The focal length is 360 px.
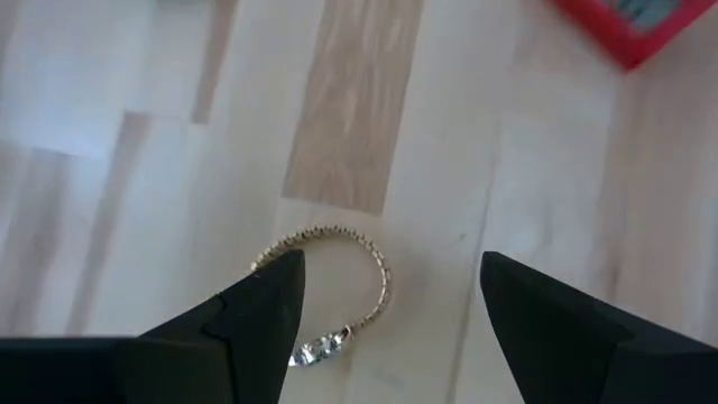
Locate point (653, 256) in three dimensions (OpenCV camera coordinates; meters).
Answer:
(0.118, 0.021, 0.145)

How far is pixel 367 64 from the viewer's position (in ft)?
0.547

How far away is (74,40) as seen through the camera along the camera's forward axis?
185 millimetres

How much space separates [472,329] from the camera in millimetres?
149

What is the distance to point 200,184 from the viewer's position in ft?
0.553

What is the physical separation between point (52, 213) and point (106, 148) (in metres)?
0.041

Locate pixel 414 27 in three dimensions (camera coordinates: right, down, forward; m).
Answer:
(0.025, -0.081, 0.167)

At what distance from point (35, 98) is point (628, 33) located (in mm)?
275

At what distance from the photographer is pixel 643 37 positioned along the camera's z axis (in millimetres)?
143

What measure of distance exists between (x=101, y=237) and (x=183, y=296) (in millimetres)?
50

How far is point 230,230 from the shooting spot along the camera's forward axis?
164 mm

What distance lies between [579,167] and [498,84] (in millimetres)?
49

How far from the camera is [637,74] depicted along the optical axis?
154 mm

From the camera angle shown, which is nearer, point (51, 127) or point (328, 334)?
point (328, 334)

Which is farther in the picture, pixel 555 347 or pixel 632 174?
pixel 632 174

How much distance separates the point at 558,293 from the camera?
7.7 centimetres

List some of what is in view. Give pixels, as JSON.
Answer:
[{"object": "gold bracelet", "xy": [336, 294]}]
